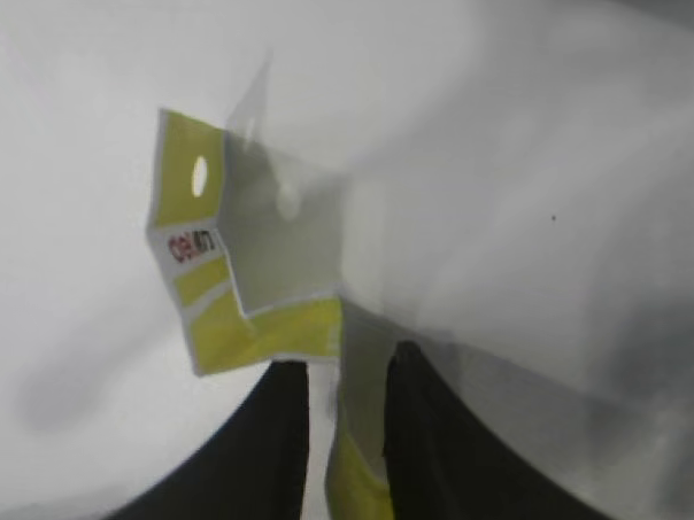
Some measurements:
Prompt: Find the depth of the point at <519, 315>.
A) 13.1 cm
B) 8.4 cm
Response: A

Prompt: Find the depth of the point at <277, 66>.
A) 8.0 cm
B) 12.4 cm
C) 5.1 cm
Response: B

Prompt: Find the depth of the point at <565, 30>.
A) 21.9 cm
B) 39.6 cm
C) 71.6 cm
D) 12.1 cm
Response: D

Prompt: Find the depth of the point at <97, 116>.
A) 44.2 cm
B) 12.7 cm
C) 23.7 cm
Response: B

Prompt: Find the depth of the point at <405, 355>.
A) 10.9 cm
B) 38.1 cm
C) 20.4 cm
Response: A

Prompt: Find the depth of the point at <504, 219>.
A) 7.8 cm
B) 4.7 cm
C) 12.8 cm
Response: C

